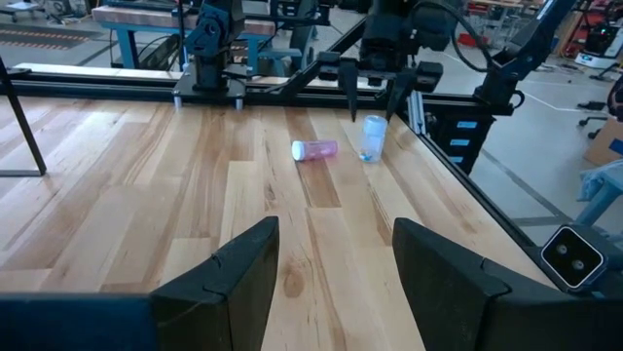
1. Which is the far one, the point at (x=558, y=85) or the point at (x=207, y=184)? Answer in a sentence.
Comparing the point at (x=207, y=184) and the point at (x=558, y=85), the more distant object is the point at (x=558, y=85).
2. Which is the far one, the point at (x=335, y=262) or the point at (x=415, y=68)? Answer in a sentence.
Comparing the point at (x=415, y=68) and the point at (x=335, y=262), the more distant object is the point at (x=415, y=68).
3. Which is the far one, the point at (x=235, y=17) or the point at (x=18, y=233)? Answer in a sentence.
Comparing the point at (x=18, y=233) and the point at (x=235, y=17), the more distant object is the point at (x=235, y=17).
4. How far is the point at (x=327, y=136) from where the picture was taken? Use centimeters. Answer in a sentence.
In camera coordinates, the point at (x=327, y=136) has a depth of 51.6 centimeters.
5. How much is the distance from the point at (x=235, y=17) to the point at (x=327, y=136)? Use centimeters. Answer in a sentence.
The Euclidean distance from the point at (x=235, y=17) to the point at (x=327, y=136) measures 24.8 centimeters.
